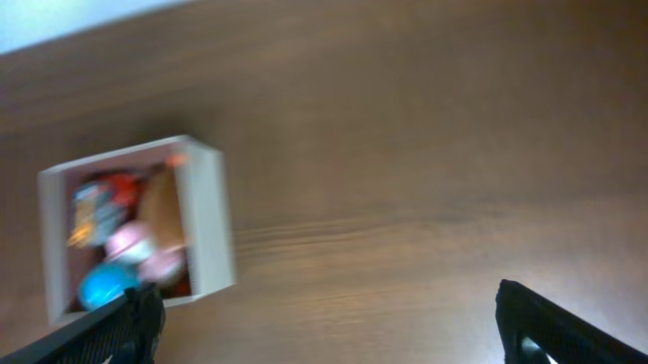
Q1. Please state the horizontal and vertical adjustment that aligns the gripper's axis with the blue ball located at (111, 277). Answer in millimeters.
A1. Shift 252 mm to the left and 197 mm down.

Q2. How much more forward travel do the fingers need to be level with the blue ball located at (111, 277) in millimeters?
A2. About 233 mm.

